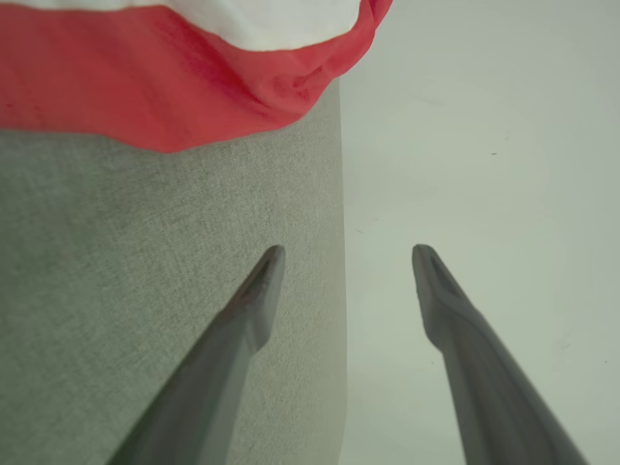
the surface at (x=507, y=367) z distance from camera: 60 millimetres
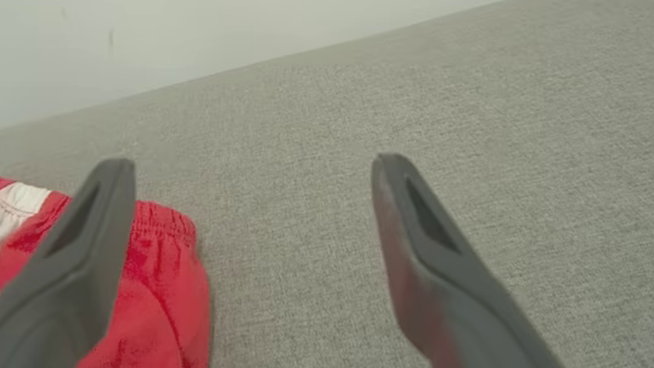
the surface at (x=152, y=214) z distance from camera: 239 millimetres
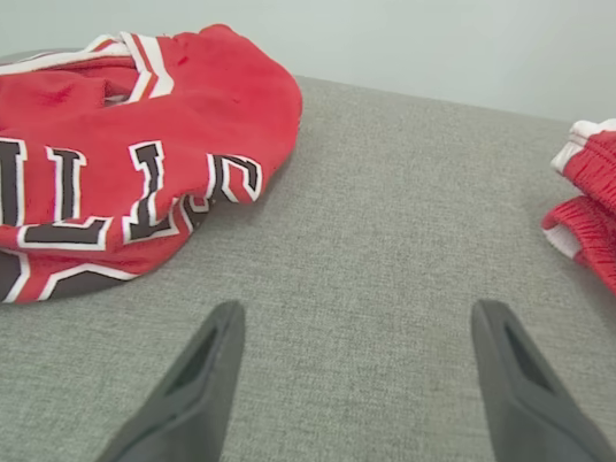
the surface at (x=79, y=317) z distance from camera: 200 millimetres
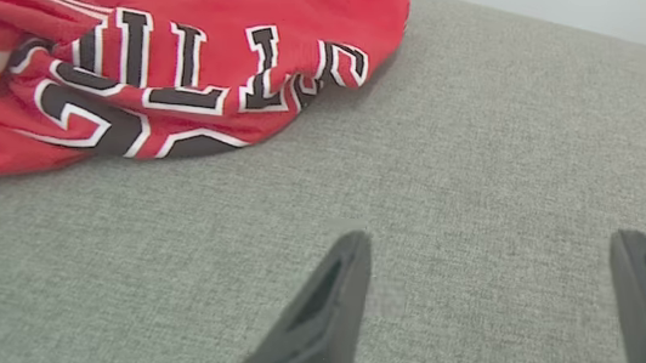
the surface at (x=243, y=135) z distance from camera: 259 millimetres
